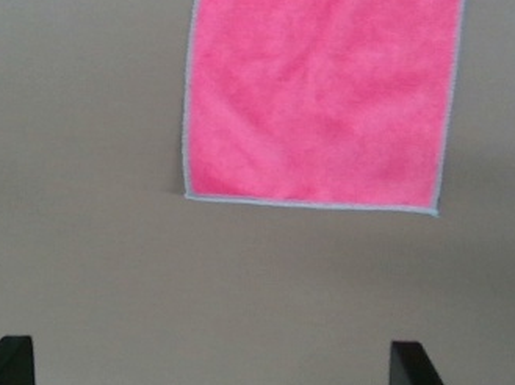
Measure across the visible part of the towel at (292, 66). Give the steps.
True span ≈ 23.1 cm
Opposite edges: (188, 60), (454, 77)
Apparent span = √((454 − 188)² + (77 − 60)²) = 267 px
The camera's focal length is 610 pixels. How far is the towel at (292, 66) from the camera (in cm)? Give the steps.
Distance = focal length × true span ÷ apparent span = 610 × 23.1 ÷ 267 = 52.8 cm
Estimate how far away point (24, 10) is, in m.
0.524
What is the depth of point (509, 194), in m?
0.543
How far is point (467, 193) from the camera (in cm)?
54.5
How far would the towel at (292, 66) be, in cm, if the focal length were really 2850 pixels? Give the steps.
Distance = focal length × true span ÷ apparent span = 2850 × 23.1 ÷ 267 = 246.6 cm
